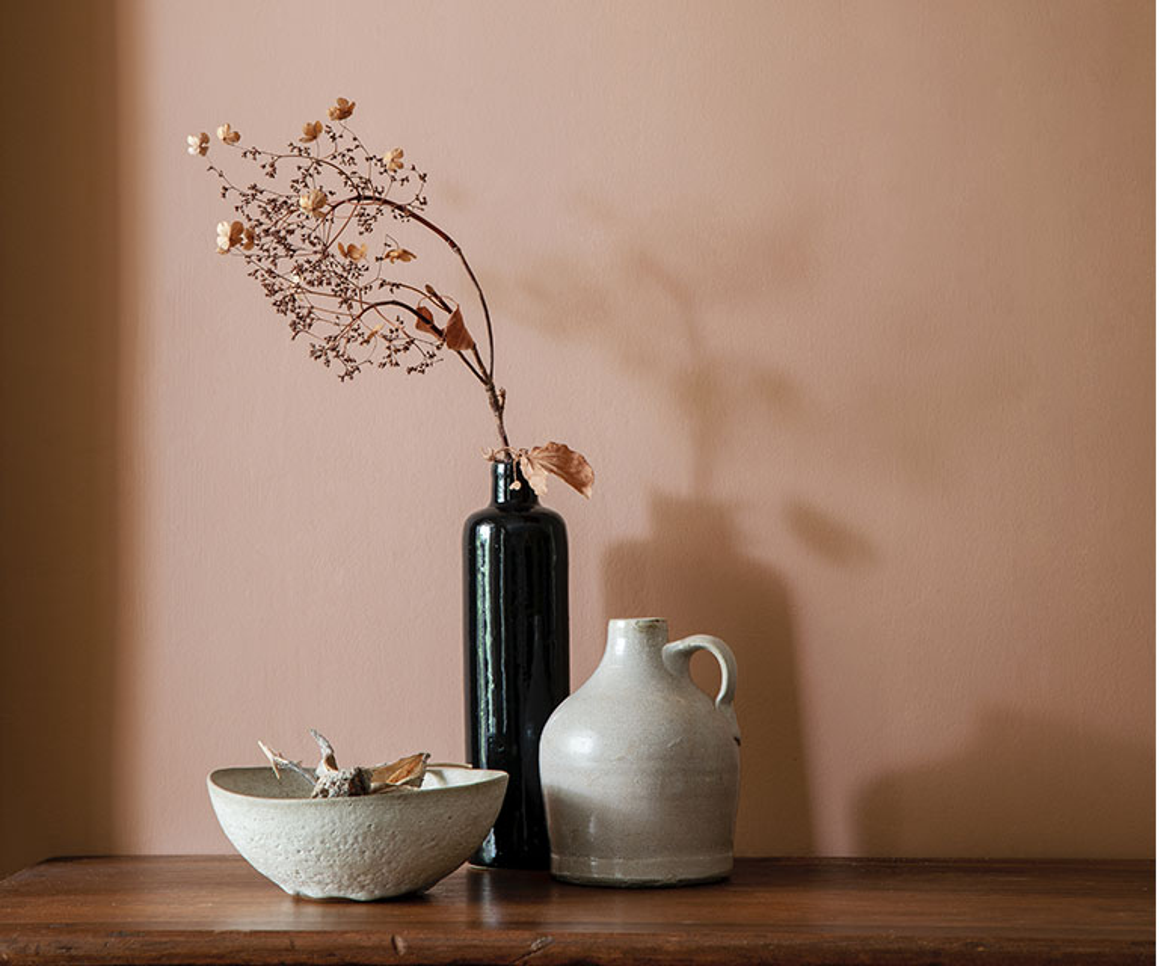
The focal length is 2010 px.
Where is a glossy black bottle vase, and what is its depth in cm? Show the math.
Pixel: (515, 654)
Edge pixels: (515, 464), (515, 865)
Span in the image = 865 − 464 = 401 px
Actual span ≈ 29.2 cm
Depth = focal length × actual span / span in the image = 2010 × 29.2 / 401 = 146.4 cm
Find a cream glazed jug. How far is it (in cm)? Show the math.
Pixel: (645, 766)
Edge pixels: (627, 883), (663, 621)
Span in the image = √((663 − 627)² + (883 − 621)²) = 264 px
Actual span ≈ 18.3 cm
Depth = focal length × actual span / span in the image = 2010 × 18.3 / 264 = 139.3 cm
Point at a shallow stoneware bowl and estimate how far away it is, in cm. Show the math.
Pixel: (355, 829)
Edge pixels: (222, 829), (494, 823)
Span in the image = √((494 − 222)² + (829 − 823)²) = 272 px
Actual span ≈ 17.9 cm
Depth = focal length × actual span / span in the image = 2010 × 17.9 / 272 = 132.3 cm
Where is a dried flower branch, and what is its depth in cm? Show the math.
Pixel: (353, 260)
Edge pixels: (227, 124), (586, 495)
Span in the image = √((586 − 227)² + (495 − 124)²) = 516 px
Actual span ≈ 39.9 cm
Depth = focal length × actual span / span in the image = 2010 × 39.9 / 516 = 155.4 cm
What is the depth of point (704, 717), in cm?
140.6
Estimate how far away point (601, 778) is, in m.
1.385
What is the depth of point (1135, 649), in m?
1.534
